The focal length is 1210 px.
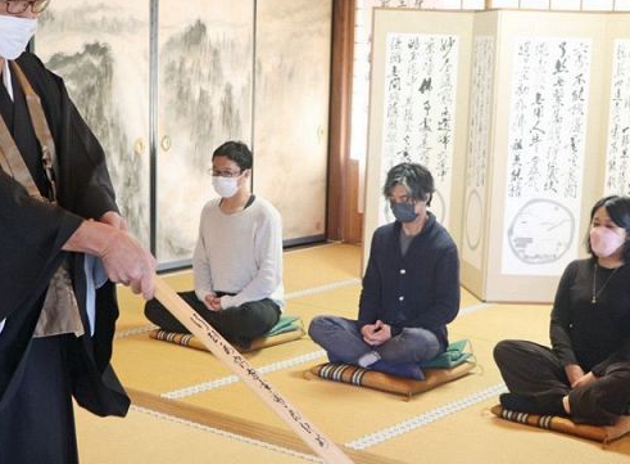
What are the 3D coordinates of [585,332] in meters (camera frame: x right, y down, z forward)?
(1.12, 0.41, 4.98)

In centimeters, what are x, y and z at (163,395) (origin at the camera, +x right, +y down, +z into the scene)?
(-64, 69, 511)

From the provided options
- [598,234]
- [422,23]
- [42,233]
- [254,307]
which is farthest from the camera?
[422,23]

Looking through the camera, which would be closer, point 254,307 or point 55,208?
point 55,208

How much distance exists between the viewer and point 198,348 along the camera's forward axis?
596 cm

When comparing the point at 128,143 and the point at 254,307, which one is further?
the point at 128,143

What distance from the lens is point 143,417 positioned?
4769 millimetres

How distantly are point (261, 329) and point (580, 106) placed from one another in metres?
2.35

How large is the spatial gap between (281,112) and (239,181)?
8.80 feet

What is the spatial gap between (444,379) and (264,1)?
3.84 meters

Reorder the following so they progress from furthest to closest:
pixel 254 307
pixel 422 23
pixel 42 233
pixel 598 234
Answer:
pixel 422 23 → pixel 254 307 → pixel 598 234 → pixel 42 233

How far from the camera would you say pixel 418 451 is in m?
4.43

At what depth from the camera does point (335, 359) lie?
5552 millimetres

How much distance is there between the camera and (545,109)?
6.98 metres

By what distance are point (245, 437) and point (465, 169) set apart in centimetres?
337

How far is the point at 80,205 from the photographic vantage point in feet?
8.66

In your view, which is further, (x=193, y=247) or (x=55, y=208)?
(x=193, y=247)

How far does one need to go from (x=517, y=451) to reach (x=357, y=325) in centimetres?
131

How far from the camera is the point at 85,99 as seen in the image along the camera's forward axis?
7.28 meters

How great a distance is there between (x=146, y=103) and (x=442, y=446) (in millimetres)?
3893

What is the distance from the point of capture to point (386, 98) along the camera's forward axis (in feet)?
24.9

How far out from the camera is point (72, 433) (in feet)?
9.06

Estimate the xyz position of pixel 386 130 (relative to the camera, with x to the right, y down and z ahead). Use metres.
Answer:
(0.45, -0.63, 7.59)
